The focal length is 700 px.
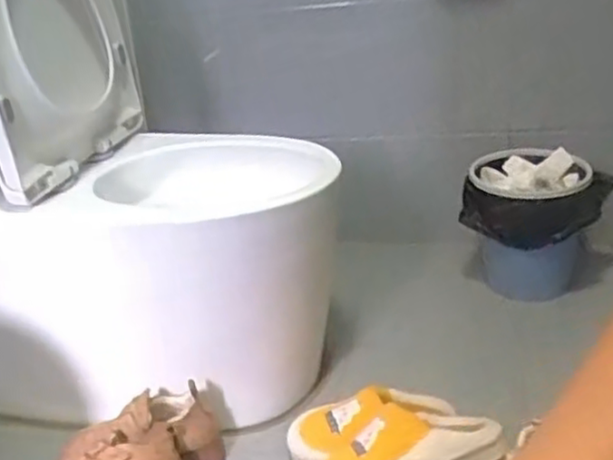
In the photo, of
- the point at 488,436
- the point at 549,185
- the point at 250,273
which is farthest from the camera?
the point at 549,185

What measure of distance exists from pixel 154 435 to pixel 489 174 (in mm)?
764

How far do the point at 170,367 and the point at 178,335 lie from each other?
0.07 meters

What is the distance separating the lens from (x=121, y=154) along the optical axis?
1.19 meters

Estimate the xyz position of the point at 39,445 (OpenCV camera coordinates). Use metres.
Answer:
(-0.430, 0.346, 1.125)

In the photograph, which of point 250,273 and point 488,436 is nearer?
point 488,436

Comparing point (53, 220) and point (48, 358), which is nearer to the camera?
point (53, 220)

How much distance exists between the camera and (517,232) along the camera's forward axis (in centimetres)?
122.6

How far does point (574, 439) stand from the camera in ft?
0.99

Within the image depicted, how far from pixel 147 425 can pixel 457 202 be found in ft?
2.64

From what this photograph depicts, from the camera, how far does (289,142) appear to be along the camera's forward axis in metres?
1.18

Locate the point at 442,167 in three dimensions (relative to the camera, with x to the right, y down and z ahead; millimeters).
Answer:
(275, -128, 1432)

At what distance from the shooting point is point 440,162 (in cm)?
142.8

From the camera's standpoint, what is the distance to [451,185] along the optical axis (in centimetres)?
146.0

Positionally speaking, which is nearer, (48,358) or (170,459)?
(170,459)

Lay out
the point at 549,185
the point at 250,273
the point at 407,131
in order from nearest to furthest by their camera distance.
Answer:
the point at 250,273, the point at 549,185, the point at 407,131

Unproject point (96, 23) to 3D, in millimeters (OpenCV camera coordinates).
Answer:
(-364, -358, 1175)

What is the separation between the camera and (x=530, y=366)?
52.26 inches

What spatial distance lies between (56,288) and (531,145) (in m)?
0.95

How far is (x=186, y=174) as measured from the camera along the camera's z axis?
1233 millimetres

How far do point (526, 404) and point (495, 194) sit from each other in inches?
14.99

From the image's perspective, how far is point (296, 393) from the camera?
3.962 feet

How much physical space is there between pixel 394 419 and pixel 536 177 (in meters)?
0.57
